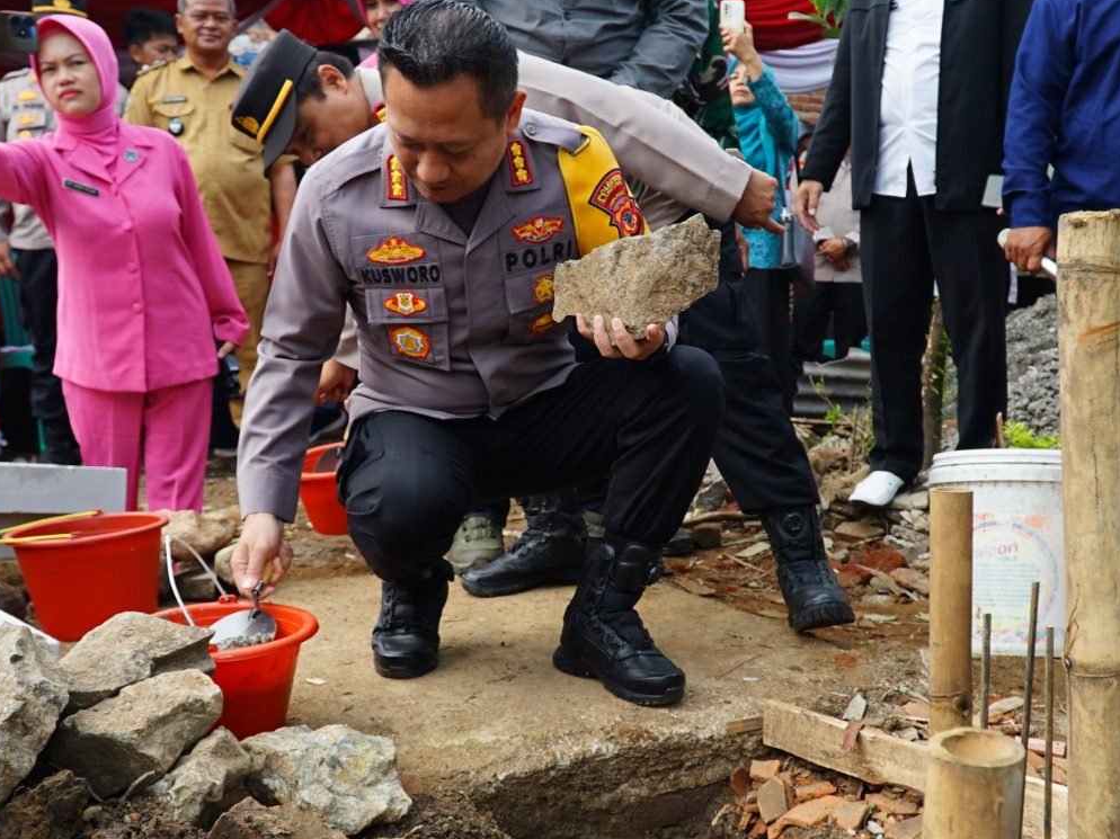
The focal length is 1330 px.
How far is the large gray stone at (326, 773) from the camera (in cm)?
240.0
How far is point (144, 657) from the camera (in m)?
2.471
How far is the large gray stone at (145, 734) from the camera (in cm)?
229.5
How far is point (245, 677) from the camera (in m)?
2.631
